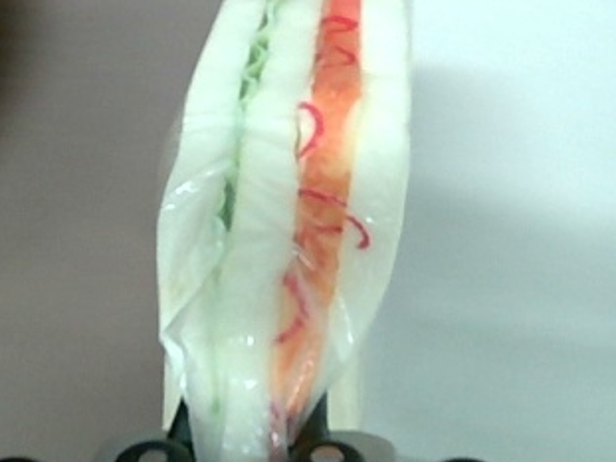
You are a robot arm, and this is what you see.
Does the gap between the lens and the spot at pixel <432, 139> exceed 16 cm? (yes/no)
Yes.

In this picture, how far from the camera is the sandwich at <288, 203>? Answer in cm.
14.0 cm.

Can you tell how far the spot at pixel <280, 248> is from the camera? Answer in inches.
5.4 in.

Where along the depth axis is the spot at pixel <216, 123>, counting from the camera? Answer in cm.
15.0 cm.

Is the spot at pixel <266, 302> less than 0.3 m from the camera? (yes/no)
Yes.

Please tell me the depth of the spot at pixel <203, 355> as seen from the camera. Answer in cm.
13.3 cm.

